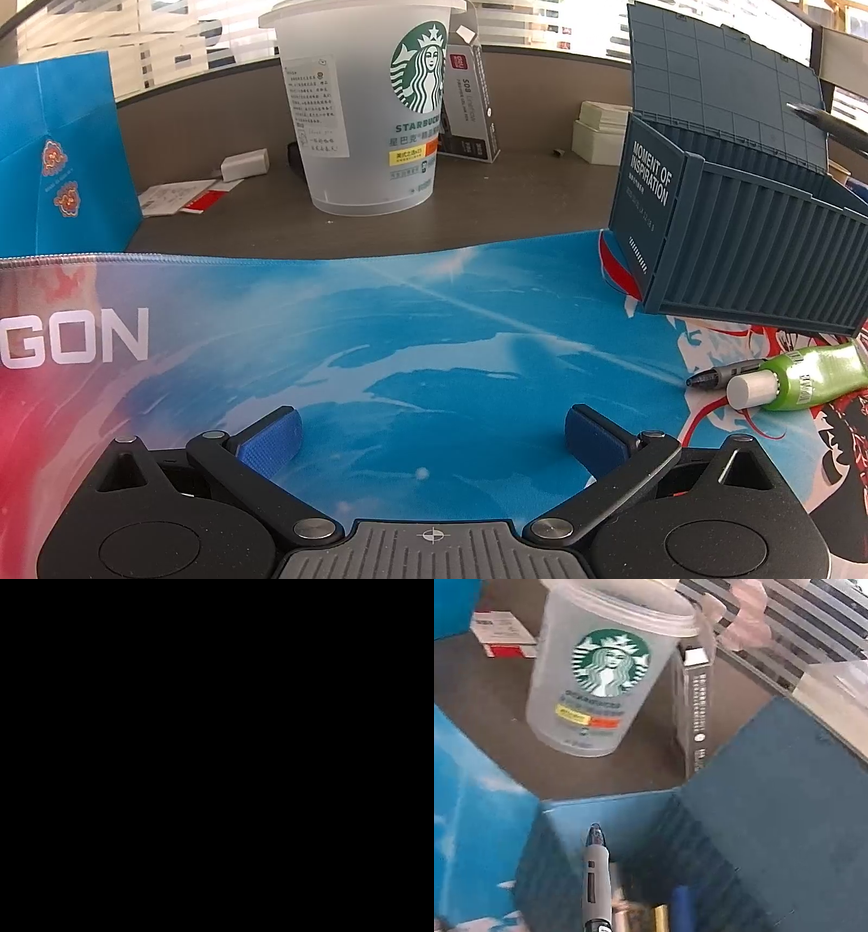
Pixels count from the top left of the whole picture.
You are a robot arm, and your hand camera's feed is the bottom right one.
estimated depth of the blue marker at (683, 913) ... 302 millimetres.
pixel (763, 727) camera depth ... 325 millimetres.
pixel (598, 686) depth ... 449 millimetres.
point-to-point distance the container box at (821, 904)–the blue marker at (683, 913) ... 93 millimetres.
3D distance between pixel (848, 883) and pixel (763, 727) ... 120 millimetres.
